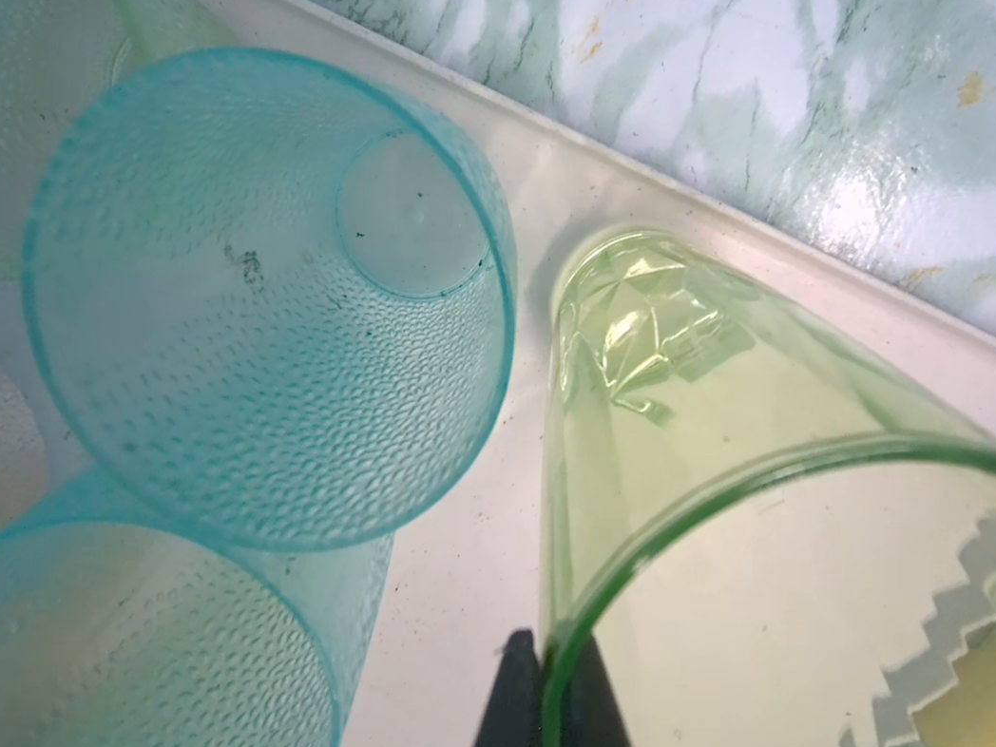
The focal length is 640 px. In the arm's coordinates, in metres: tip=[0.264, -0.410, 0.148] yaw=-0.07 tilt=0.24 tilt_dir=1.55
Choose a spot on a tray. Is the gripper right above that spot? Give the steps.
Tray: pixel (466, 554)
Going straight down, the gripper lands at: (544, 361)
Gap right in the picture ≈ -0.030 m
Gap up in the picture ≈ -0.073 m
Picture right, in the arm's axes = (cos(yaw), sin(yaw)) = (cos(-0.07), sin(-0.07)) = (0.998, -0.070)
Picture up, in the arm's axes = (-sin(yaw), cos(yaw)) = (0.070, 0.998)
Move = gap right × picture right + gap up × picture up = -0.030 × (0.998, -0.070) + (-0.073) × (0.070, 0.998) = (-0.035, -0.071) m
Goal = tip + move = (0.264, -0.410) + (-0.035, -0.071) = (0.229, -0.481) m
Length of the move = √((-0.035)² + (-0.071)²) = 0.079 m
Lined up (within 0.02 m)? 0.079 ≥ 0.02, so no
